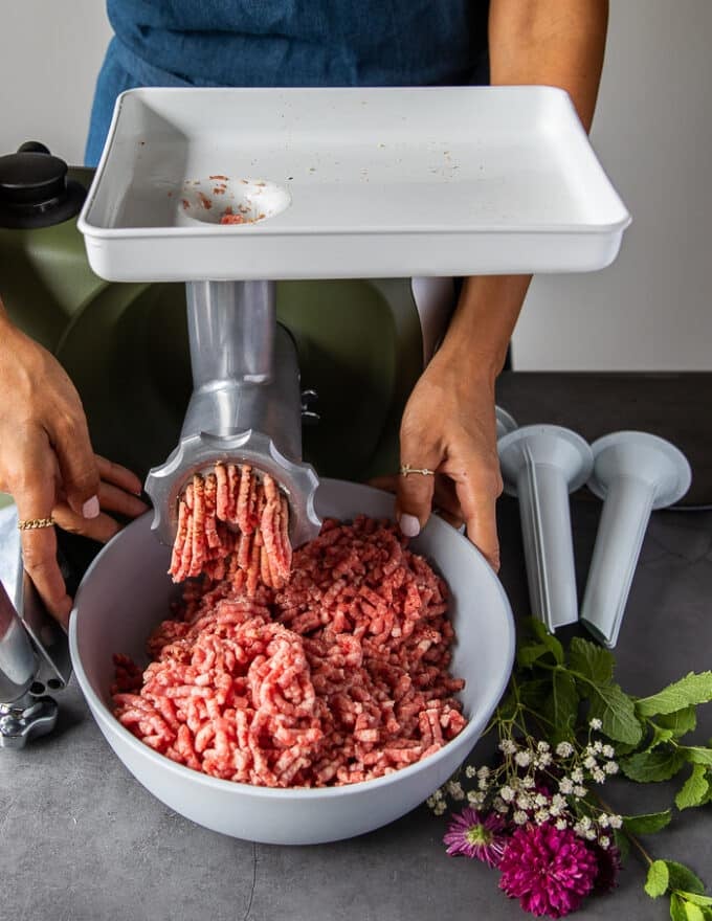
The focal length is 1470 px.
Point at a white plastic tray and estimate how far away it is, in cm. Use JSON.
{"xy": [347, 183], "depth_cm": 77.4}
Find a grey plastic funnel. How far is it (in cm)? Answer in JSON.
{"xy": [625, 519], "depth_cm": 104.7}
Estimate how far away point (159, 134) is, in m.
0.806
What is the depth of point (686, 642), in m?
1.000
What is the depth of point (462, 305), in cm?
96.1
